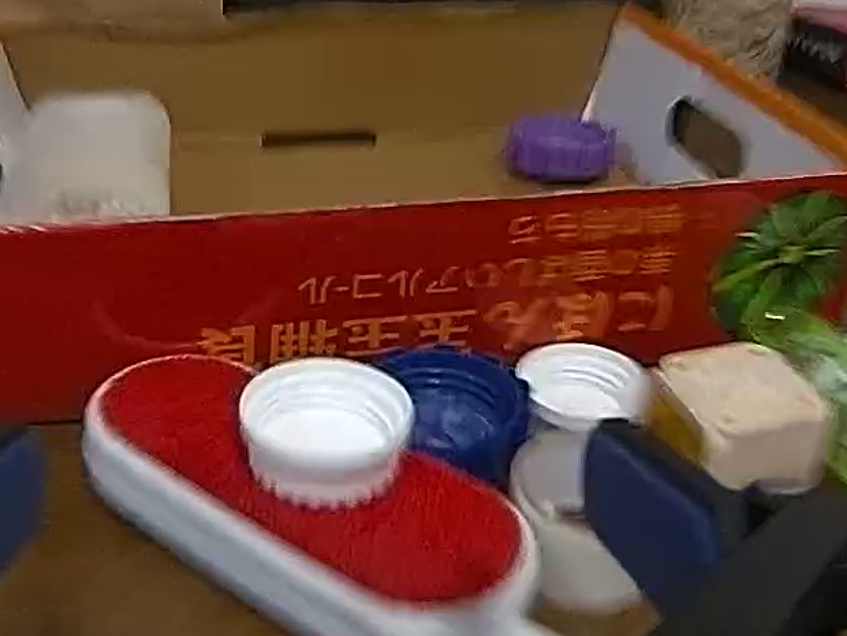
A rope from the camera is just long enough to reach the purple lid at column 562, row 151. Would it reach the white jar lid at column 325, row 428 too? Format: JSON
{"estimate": "yes"}
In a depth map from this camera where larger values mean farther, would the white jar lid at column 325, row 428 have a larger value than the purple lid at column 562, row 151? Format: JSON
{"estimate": "no"}
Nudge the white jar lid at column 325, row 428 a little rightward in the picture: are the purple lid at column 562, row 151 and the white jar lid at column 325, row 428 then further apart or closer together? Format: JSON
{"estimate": "closer together"}
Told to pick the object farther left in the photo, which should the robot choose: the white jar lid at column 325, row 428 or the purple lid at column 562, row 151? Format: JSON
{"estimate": "the white jar lid"}
